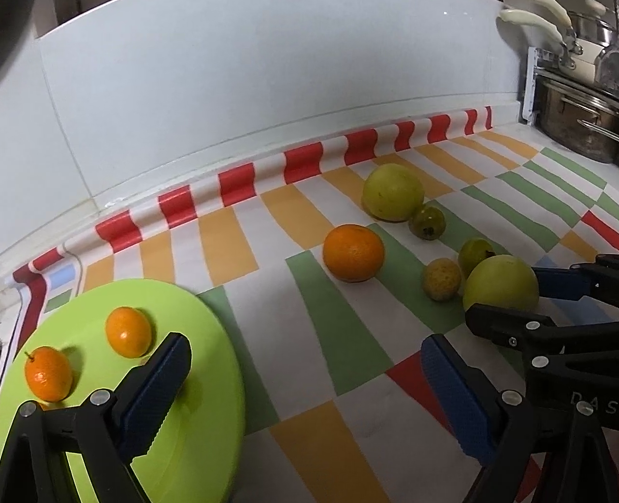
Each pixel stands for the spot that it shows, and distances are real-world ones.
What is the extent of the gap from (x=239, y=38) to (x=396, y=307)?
0.274 meters

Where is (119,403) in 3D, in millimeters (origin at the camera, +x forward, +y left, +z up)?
(65, 55, -44)

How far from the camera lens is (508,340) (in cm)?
11.3

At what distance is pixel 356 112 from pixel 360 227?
0.660 feet

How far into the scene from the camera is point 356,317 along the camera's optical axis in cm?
18.3

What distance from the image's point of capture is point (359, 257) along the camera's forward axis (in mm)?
187

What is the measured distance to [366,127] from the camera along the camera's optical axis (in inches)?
12.89

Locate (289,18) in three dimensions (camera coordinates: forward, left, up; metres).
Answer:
(0.232, 0.019, 0.236)

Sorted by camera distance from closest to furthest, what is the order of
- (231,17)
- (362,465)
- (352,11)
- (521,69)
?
(362,465) < (231,17) < (352,11) < (521,69)

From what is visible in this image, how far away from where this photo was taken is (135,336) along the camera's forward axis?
0.157m

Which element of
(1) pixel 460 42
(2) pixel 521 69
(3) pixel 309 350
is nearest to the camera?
(3) pixel 309 350

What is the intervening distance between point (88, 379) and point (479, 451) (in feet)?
0.742

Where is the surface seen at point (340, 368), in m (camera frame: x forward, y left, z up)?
(0.157, -0.018, -0.066)

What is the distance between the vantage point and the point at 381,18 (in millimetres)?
264

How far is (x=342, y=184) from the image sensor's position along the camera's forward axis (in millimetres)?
308

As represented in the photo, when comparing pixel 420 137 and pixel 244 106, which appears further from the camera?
pixel 420 137

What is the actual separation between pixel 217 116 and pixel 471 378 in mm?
296

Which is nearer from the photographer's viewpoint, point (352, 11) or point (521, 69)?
point (352, 11)

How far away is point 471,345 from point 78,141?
366mm

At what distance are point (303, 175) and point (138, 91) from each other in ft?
0.647

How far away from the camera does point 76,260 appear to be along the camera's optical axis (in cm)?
25.2

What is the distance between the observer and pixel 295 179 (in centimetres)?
32.0
